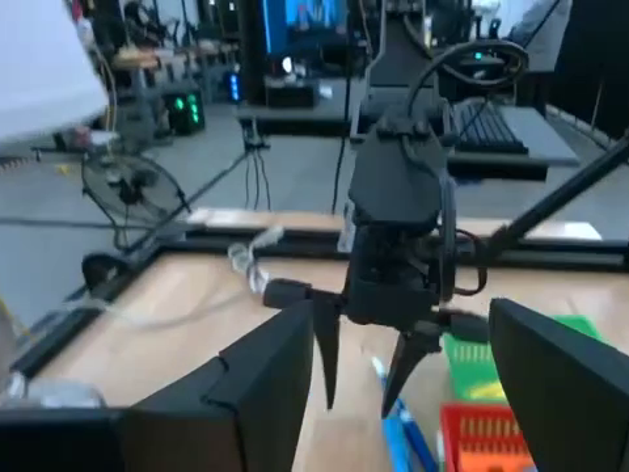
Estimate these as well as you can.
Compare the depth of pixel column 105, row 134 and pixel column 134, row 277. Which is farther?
pixel column 105, row 134

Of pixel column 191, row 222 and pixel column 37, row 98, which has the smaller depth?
pixel column 37, row 98

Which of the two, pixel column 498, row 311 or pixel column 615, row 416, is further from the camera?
pixel column 498, row 311

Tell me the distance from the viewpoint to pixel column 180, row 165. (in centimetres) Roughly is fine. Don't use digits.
three hundred ninety-seven centimetres

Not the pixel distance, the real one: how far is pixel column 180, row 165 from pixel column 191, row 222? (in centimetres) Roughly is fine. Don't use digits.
three hundred forty-two centimetres

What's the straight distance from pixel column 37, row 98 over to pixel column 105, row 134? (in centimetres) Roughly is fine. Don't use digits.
four hundred twenty-three centimetres

